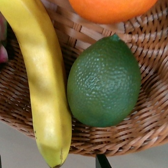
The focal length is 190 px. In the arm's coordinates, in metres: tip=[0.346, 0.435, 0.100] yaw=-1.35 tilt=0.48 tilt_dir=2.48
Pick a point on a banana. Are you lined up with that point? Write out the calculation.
Banana: at (42, 72)
Where the gripper would land: (51, 155)
Offset right in the picture ≈ -0.021 m
Offset up in the picture ≈ 0.066 m
Picture right, in the arm's axes = (cos(yaw), sin(yaw)) = (cos(-1.35), sin(-1.35)) = (0.219, -0.976)
Picture up, in the arm's axes = (-sin(yaw), cos(yaw)) = (0.976, 0.219)
Move = offset right × picture right + offset up × picture up = -0.021 × (0.219, -0.976) + 0.066 × (0.976, 0.219) = (0.060, 0.035) m
New position = tip + move = (0.346, 0.435) + (0.060, 0.035) = (0.406, 0.470) m
Length of the move = √(0.060² + 0.035²) = 0.069 m
Lined up (within 0.02 m)? 0.069 ≥ 0.02, so no
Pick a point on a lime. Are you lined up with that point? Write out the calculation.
Lime: at (103, 88)
Where the gripper would land: (51, 155)
Offset right in the picture ≈ 0.038 m
Offset up in the picture ≈ 0.063 m
Picture right, in the arm's axes = (cos(yaw), sin(yaw)) = (cos(-1.35), sin(-1.35)) = (0.219, -0.976)
Picture up, in the arm's axes = (-sin(yaw), cos(yaw)) = (0.976, 0.219)
Move = offset right × picture right + offset up × picture up = 0.038 × (0.219, -0.976) + 0.063 × (0.976, 0.219) = (0.070, -0.023) m
New position = tip + move = (0.346, 0.435) + (0.070, -0.023) = (0.416, 0.412) m
Length of the move = √(0.070² + (-0.023)²) = 0.074 m
Lined up (within 0.02 m)? 0.074 ≥ 0.02, so no
